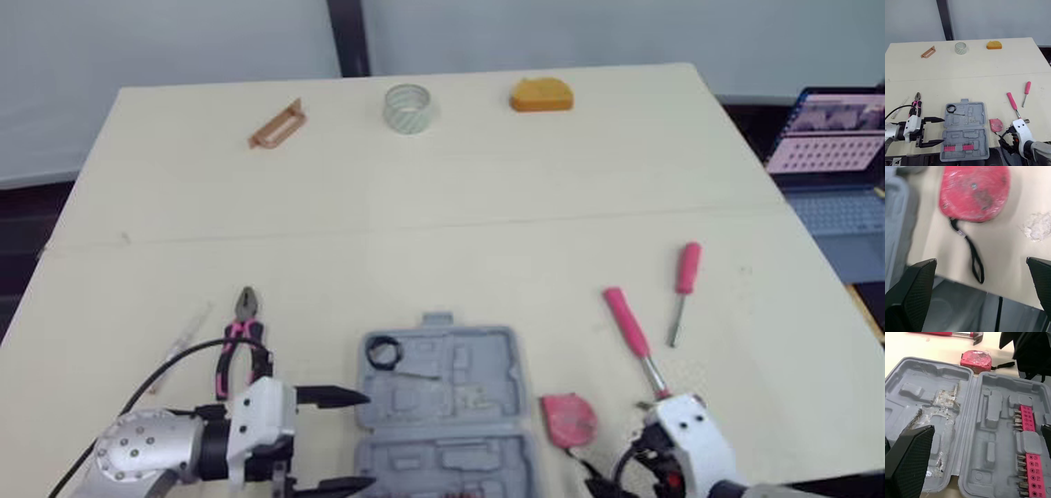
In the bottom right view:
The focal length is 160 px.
How long does the pink bit strip at [1028, 455] measure from end to end?
(A) 8.6 cm
(B) 4.6 cm
Answer: B
Looking at the picture, what's the actual width of the pink bit strip at [1028, 455]?
(A) 1.6 cm
(B) 2.7 cm
Answer: A
